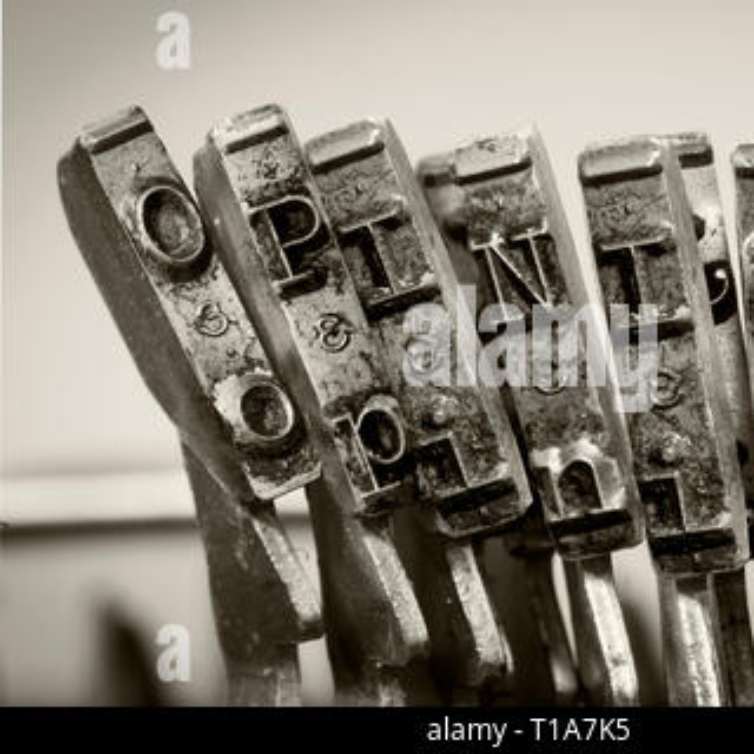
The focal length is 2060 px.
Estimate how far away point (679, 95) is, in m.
0.107
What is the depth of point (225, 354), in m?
0.087
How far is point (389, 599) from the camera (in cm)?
8.9
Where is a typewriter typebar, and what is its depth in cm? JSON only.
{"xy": [201, 392], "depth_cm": 8.8}
